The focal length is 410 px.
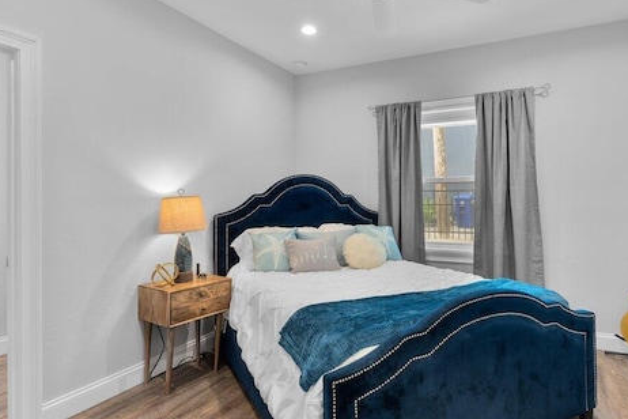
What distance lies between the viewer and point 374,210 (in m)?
4.28

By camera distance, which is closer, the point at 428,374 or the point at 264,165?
the point at 428,374

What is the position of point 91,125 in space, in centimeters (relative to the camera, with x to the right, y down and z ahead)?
(-137, -52, 266)

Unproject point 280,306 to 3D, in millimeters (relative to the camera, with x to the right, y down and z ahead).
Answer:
(-184, 562, 2416)

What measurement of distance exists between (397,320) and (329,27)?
99.2 inches

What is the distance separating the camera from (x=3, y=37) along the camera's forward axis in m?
2.24

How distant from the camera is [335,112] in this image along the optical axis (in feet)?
14.7

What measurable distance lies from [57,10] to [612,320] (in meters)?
4.51

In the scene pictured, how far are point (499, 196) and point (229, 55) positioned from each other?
2.72 meters

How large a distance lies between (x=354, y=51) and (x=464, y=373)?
3.12m

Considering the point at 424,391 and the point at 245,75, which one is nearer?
the point at 424,391

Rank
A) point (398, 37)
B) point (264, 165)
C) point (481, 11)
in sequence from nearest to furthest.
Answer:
point (481, 11), point (398, 37), point (264, 165)

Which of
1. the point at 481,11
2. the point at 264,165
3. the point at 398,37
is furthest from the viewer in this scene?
the point at 264,165

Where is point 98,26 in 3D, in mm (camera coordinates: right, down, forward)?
(-1351, -1161, 2686)

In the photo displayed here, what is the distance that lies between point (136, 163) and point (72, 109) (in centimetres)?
52

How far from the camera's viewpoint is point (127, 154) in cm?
288

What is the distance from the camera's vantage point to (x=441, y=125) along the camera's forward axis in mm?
3999

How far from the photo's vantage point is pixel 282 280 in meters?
2.96

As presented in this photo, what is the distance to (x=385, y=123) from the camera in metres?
4.08

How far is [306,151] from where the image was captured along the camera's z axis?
467 cm

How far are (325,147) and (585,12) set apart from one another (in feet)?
8.74

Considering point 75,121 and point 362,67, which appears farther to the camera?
point 362,67

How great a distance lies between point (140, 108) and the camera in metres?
2.95
